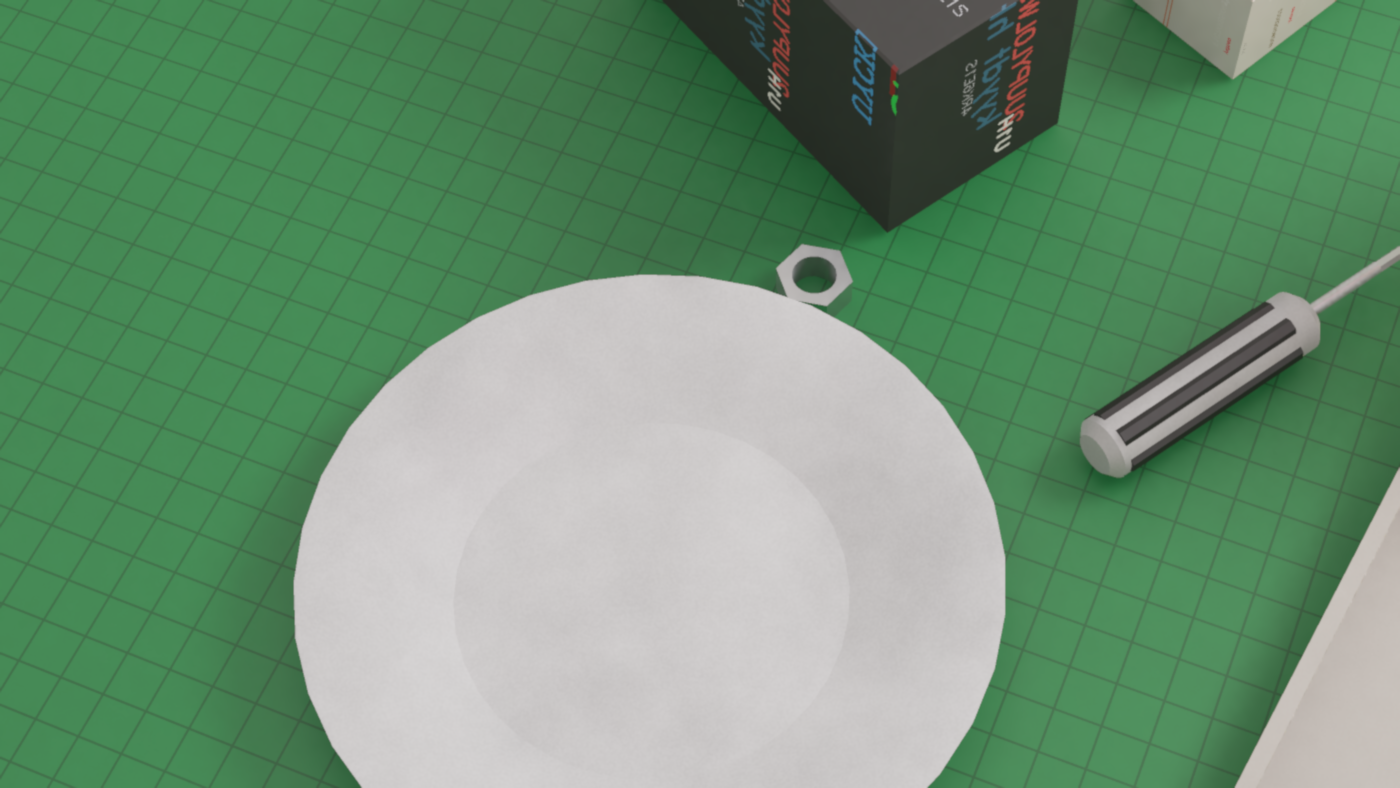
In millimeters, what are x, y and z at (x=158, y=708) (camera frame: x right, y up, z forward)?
(-142, -83, 642)

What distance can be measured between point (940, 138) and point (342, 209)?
17.8cm

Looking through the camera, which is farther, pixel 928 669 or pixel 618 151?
pixel 618 151

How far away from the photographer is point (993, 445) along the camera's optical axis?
26.66 inches

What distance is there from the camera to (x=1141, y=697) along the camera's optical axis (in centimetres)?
63.7

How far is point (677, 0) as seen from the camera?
75.1cm

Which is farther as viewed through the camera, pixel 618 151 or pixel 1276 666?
pixel 618 151

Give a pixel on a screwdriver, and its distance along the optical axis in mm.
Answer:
[1210,377], 664 mm

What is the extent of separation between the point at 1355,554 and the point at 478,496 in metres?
0.234

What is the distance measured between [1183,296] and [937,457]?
0.098 metres

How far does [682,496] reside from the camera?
2.187 ft

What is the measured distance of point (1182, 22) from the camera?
0.744 metres

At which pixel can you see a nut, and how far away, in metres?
(818,267), 0.704 metres

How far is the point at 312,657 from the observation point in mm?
629

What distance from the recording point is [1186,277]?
70.5 centimetres

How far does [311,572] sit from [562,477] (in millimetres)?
74

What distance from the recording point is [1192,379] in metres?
0.664

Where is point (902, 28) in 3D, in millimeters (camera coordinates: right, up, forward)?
(55, 99, 658)
